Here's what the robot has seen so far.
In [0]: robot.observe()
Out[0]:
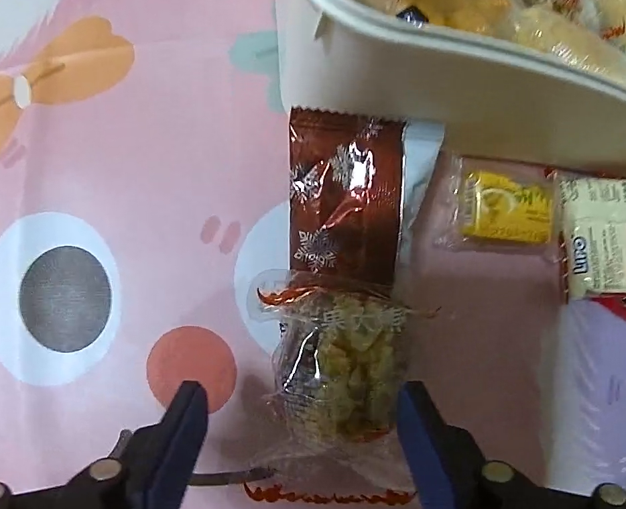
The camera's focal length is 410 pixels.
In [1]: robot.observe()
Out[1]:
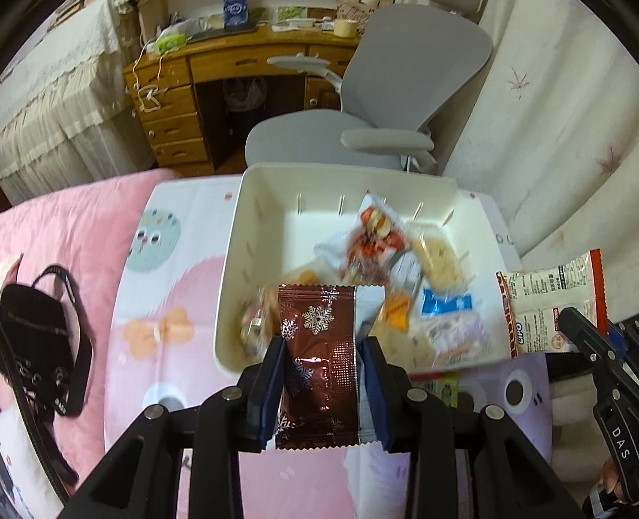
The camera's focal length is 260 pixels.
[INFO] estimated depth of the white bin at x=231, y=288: 0.251 m
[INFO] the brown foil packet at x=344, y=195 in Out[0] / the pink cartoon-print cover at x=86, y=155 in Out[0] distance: 0.106 m
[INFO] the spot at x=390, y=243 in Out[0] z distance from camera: 0.134 m
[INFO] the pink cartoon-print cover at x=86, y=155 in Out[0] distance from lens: 0.148 m
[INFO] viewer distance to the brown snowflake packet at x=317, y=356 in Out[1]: 0.106 m
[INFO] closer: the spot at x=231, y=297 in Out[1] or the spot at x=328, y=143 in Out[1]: the spot at x=231, y=297 in Out[1]
